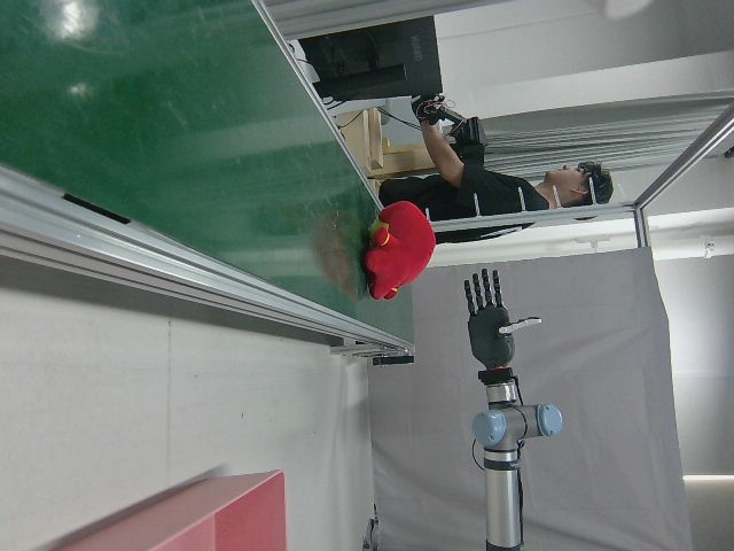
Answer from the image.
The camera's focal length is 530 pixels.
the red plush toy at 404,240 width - 10.5 centimeters
